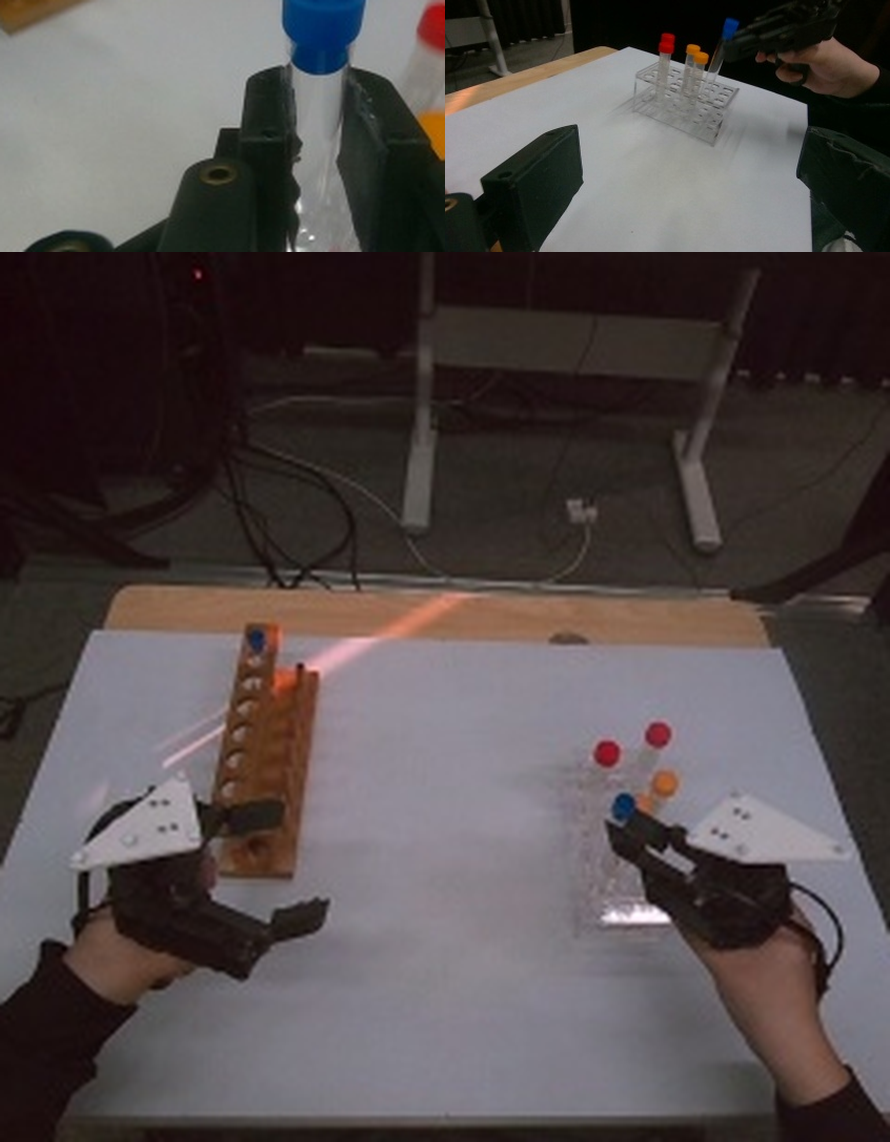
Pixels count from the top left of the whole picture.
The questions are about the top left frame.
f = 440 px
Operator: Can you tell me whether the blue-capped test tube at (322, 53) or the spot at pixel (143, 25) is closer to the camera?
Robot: The blue-capped test tube at (322, 53)
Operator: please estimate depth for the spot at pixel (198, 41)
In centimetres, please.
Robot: 33.1 centimetres
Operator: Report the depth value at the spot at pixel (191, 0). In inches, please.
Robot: 14.3 inches
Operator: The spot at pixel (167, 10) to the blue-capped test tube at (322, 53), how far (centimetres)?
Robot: 30.7 centimetres
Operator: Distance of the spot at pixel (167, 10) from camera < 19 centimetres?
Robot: No
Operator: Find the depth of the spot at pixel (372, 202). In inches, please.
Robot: 3.0 inches
